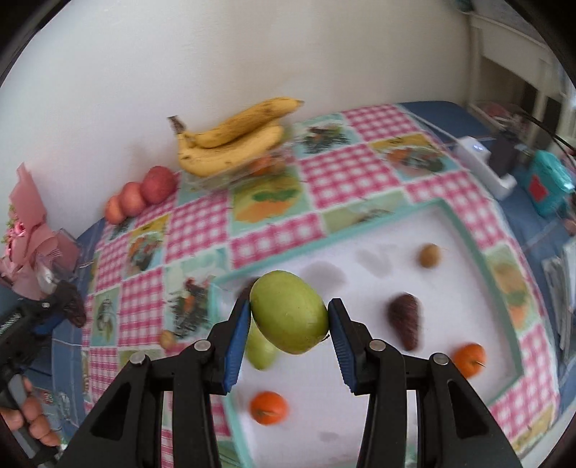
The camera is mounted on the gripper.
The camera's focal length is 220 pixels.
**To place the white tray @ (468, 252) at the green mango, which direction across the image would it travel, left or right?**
left

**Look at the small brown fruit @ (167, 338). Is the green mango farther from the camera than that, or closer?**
closer

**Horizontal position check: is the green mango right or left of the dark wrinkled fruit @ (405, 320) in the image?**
left

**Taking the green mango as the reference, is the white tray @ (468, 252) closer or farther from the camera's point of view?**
farther

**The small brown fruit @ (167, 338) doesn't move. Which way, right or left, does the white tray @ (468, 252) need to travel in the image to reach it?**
left

